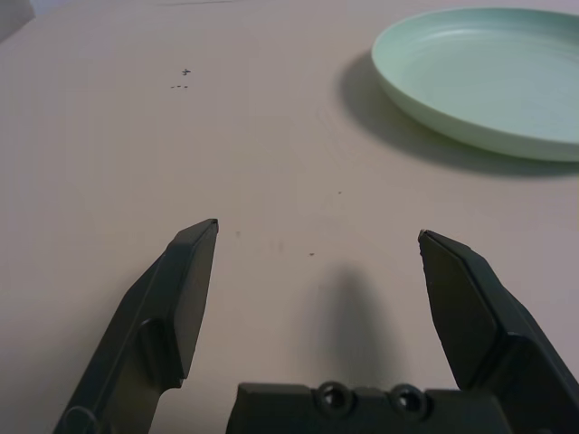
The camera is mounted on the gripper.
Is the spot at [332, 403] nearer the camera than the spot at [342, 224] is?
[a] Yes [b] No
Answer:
[a] Yes
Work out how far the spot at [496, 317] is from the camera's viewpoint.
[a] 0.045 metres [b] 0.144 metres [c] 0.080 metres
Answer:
[c] 0.080 metres
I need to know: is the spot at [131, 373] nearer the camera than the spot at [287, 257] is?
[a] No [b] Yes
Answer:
[b] Yes
